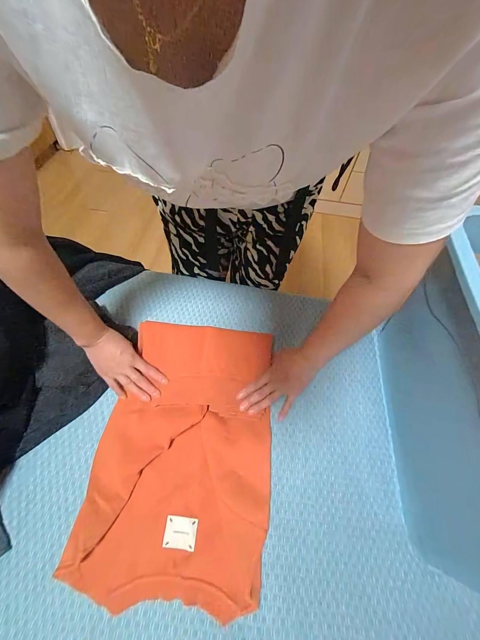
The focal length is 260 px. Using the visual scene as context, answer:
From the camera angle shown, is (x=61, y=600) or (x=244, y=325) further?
(x=244, y=325)

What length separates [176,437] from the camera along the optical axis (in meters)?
0.466

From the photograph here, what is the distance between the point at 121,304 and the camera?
627mm

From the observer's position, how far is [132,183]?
152.0 cm

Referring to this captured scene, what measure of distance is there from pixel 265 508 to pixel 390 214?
0.436 metres

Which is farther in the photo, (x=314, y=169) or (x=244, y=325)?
(x=244, y=325)

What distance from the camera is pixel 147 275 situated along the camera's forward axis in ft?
2.199

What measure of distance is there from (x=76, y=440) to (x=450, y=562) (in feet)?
1.924

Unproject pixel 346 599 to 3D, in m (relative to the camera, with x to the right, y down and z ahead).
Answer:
(0.152, 0.401, 0.376)

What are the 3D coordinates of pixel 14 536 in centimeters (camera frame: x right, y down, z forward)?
(-33.9, 32.5, 39.3)

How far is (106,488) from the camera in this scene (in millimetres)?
413

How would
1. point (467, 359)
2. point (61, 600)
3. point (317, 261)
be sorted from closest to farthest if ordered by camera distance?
point (467, 359)
point (61, 600)
point (317, 261)

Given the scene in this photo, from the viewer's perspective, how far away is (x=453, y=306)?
35.3 centimetres

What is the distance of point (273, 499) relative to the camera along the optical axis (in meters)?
0.433

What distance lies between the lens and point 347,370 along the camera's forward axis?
0.562m

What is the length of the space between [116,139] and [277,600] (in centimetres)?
59.4

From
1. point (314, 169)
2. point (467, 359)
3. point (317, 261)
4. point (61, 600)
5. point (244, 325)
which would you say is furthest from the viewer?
point (317, 261)

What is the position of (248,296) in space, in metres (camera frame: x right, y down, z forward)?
(0.020, -0.057, 0.646)

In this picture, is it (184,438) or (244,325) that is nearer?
(184,438)

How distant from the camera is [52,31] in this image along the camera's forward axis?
0.167 metres

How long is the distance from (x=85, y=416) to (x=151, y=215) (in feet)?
4.538

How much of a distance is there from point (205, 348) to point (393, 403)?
386 mm

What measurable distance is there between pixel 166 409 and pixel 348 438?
345 millimetres
